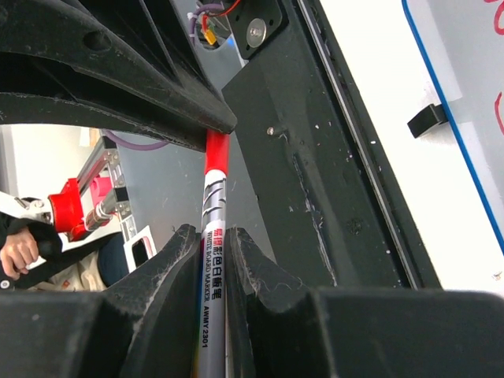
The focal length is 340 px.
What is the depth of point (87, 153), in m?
2.361
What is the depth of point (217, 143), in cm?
16.9
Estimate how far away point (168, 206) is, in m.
0.581
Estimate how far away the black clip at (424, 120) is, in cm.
20.9
